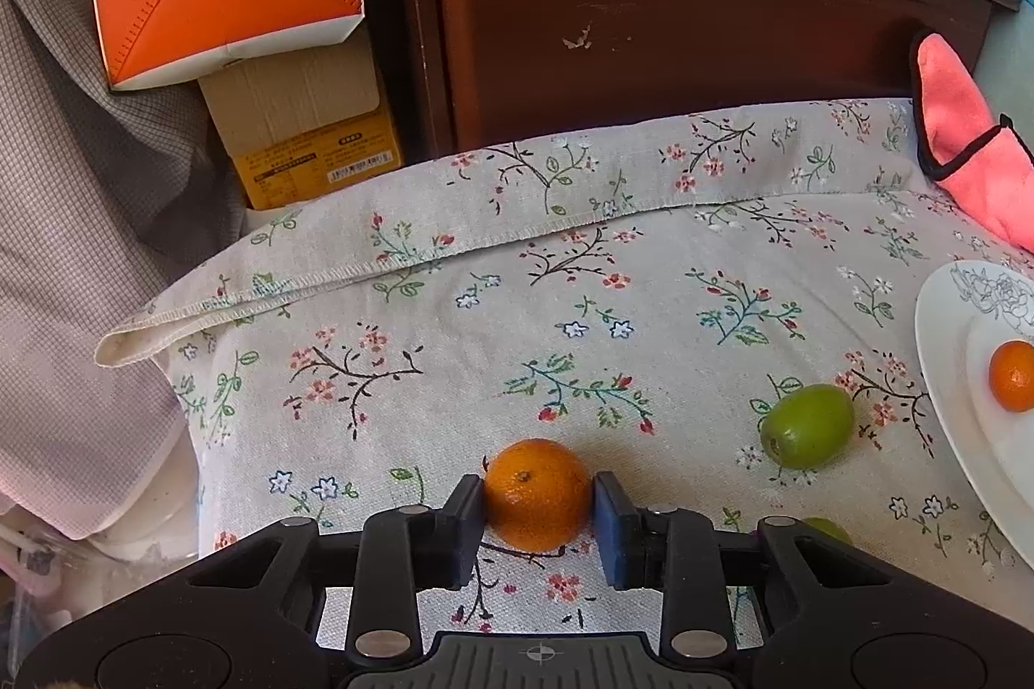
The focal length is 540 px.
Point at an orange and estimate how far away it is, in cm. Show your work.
Position in the image: (535, 484)
Opposite edges: (538, 439), (538, 551)
Size in pixels = 551 − 439 = 112 px
True size ≈ 3.1 cm
Distance = focal length × true size / size in pixels = 540 × 3.1 / 112 = 14.9 cm
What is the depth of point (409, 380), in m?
0.21
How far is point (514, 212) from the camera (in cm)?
24.9
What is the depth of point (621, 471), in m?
0.18
